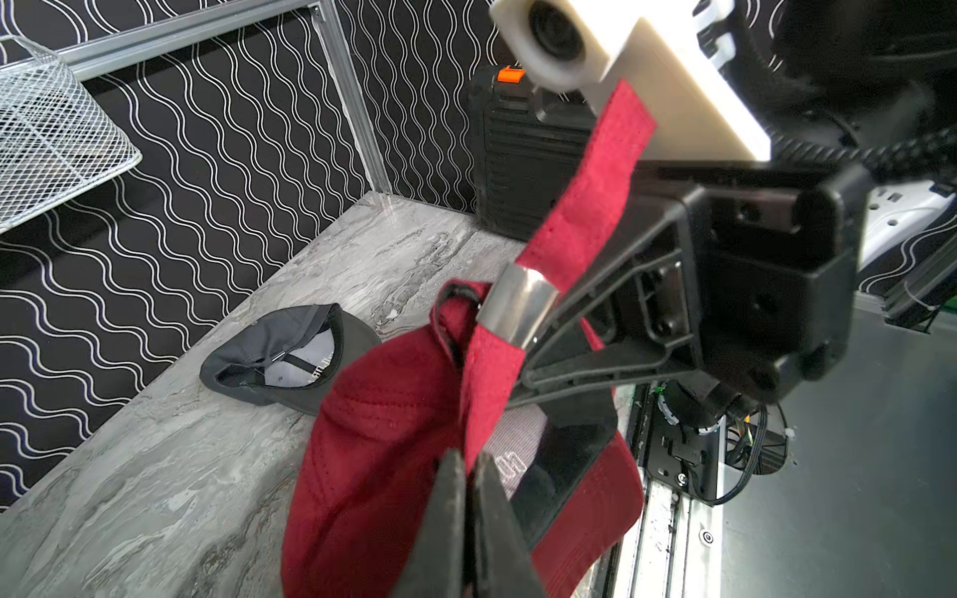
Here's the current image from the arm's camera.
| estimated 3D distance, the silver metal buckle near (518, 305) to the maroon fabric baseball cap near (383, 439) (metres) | 0.08 |
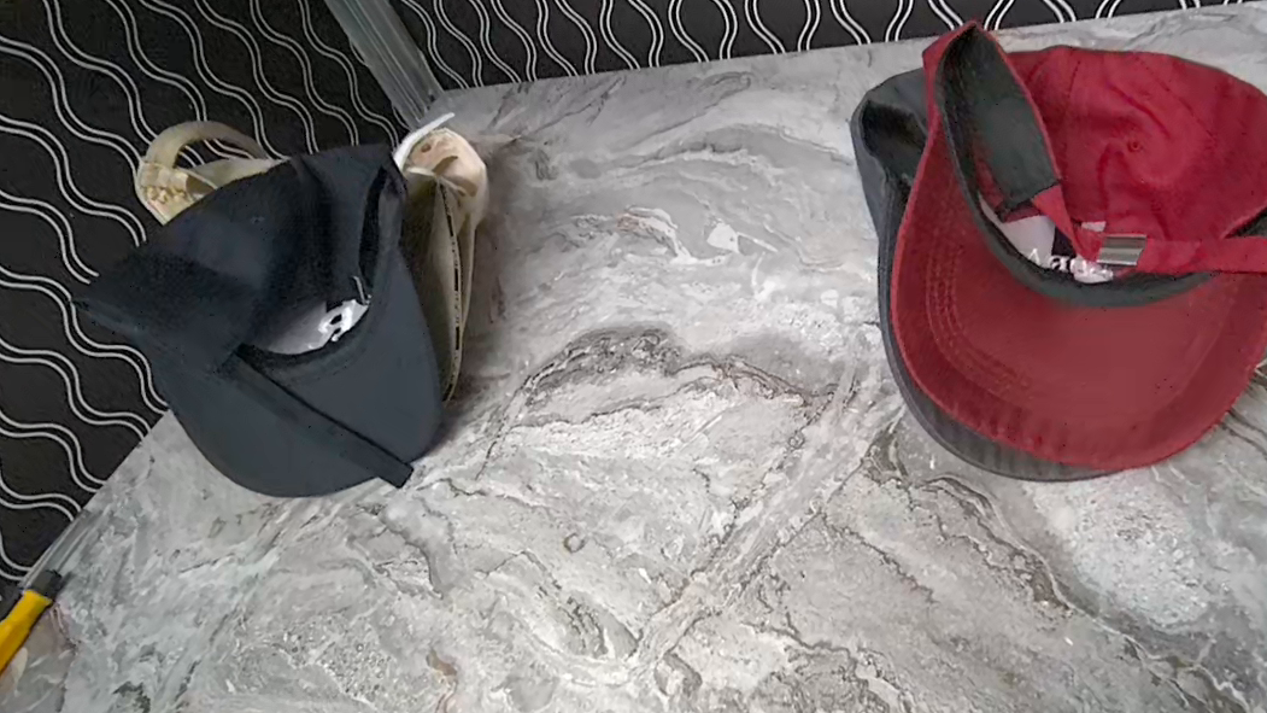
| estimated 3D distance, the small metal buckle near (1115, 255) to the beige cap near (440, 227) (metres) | 0.44 |
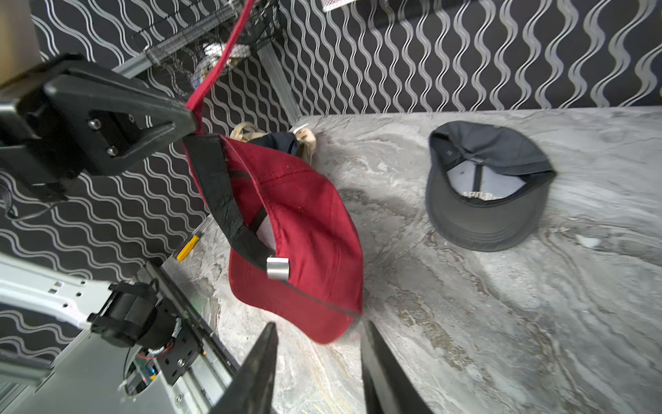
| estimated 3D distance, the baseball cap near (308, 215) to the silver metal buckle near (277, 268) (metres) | 0.06 |
